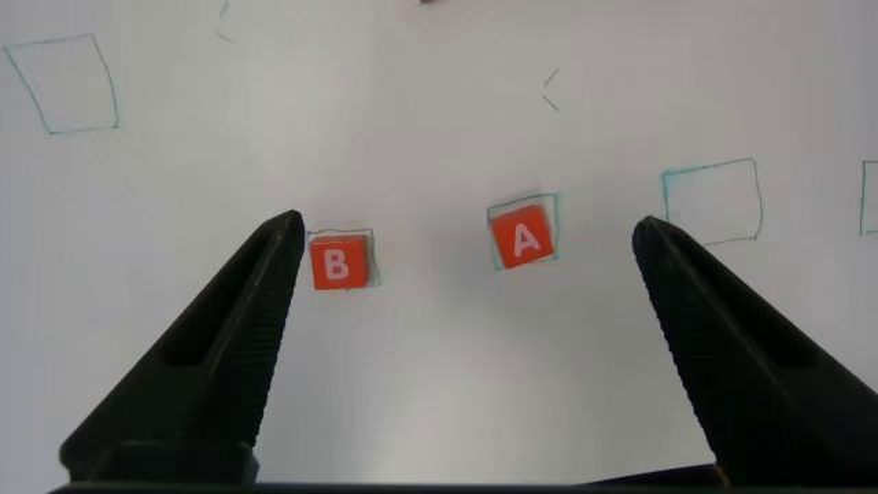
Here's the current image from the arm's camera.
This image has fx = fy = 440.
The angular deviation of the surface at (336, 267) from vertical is 89°.
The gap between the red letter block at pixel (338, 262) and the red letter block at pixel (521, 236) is 7.3 cm.
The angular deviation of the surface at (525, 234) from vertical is 89°.
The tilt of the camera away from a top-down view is 13°.
